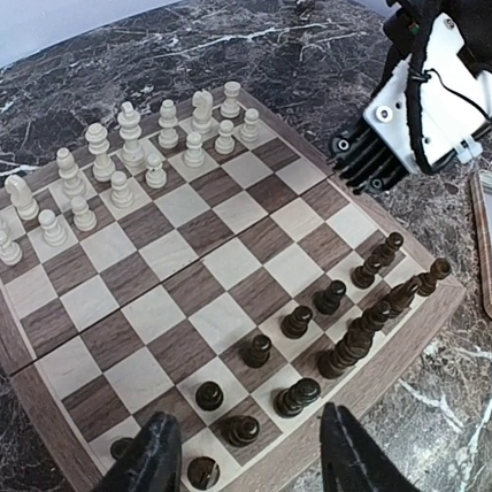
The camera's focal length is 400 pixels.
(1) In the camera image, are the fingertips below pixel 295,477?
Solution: no
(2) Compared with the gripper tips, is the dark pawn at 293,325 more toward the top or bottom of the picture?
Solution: top
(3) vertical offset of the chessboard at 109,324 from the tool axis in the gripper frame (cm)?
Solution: down by 6.3 cm
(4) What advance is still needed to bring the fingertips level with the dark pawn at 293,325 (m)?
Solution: 0.118 m
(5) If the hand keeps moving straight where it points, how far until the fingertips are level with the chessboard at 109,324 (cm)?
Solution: 11.6 cm
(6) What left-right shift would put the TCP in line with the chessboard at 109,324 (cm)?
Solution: left by 8.3 cm
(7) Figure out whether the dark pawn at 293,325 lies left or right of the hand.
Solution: right
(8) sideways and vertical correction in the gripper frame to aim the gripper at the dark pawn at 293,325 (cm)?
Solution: right by 2.7 cm, then down by 6.2 cm
